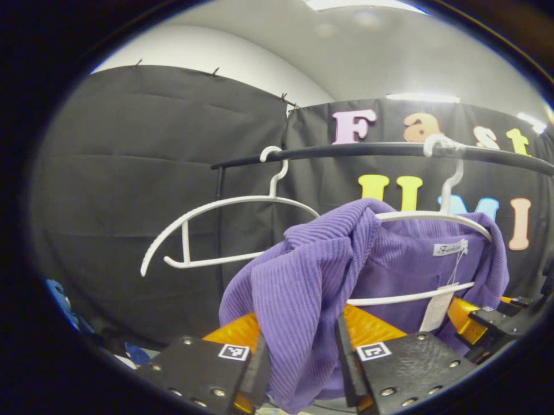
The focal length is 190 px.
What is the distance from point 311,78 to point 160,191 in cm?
275.1

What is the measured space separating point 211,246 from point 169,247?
224 mm

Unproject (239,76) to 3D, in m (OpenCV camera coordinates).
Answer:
(-0.370, -1.271, 1.168)

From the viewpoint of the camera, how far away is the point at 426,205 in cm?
70.6

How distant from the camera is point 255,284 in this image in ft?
0.35

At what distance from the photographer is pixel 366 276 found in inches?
6.13

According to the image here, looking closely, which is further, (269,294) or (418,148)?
(418,148)

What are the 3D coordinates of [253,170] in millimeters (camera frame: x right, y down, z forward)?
(-145, -251, 1089)

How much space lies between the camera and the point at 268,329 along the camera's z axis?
0.09 metres

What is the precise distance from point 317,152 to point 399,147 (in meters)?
0.11

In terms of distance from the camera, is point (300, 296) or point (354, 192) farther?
point (354, 192)

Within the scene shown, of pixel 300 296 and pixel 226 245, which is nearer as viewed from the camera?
pixel 300 296

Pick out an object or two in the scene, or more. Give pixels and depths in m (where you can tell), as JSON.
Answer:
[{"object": "purple ribbed garment", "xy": [304, 288], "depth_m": 0.095}, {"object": "black rail", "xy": [368, 151], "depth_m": 0.192}, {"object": "empty white hanger", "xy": [240, 200]}]

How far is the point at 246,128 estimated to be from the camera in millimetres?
1058

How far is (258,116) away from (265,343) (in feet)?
4.33

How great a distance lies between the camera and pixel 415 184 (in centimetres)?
75.7

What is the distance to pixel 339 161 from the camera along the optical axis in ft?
3.41

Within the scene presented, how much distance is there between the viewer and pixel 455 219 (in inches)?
4.67
